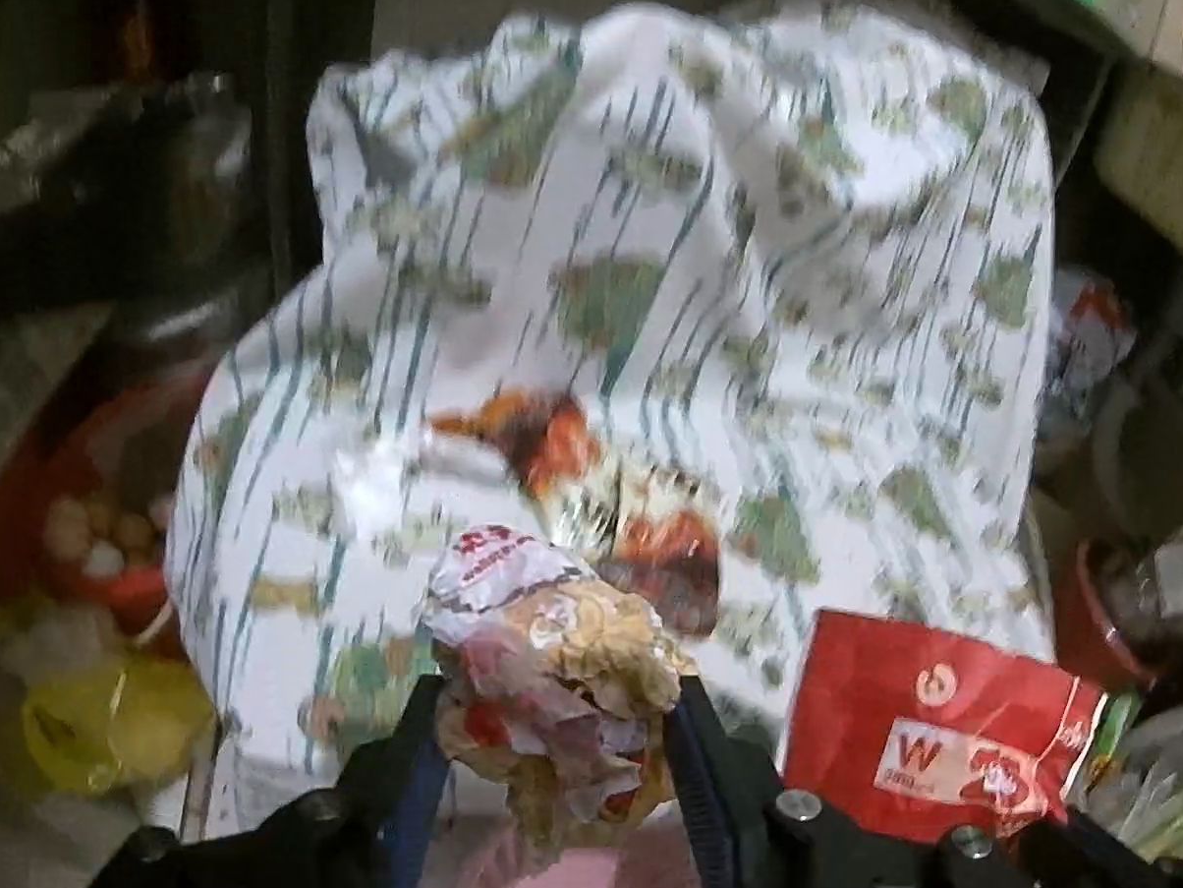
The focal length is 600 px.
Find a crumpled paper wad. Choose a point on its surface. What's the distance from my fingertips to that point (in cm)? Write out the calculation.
Where the fingertips would meet: pixel (558, 691), depth ≈ 13.1 cm
Crumpled paper wad: pixel (555, 660), depth ≈ 11.2 cm
Forward = object depth − fingertip depth = 11.2 − 13.1 = -1.9 cm
Right of the fingertips ≈ 0.0 cm
Down from the fingertips ≈ -1.1 cm
Total distance = √(forward² + right² + down²) = √((-1.9)² + 0.0² + (-1.1)²) = 2.2 cm
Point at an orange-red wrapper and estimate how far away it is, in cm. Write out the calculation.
Position in the image: (614, 483)
Opposite edges: (485, 402), (719, 582)
Apparent size = √((719 − 485)² + (582 − 402)²) = 295 px
True size ≈ 18.4 cm
Depth = focal length × true size / apparent size = 600 × 18.4 / 295 = 37.4 cm
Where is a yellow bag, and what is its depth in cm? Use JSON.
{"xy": [103, 729], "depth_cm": 32.8}
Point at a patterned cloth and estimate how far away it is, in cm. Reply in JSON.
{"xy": [663, 266], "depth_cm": 33.2}
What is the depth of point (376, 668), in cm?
27.5
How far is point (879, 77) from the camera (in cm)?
30.2
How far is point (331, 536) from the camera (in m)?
0.315
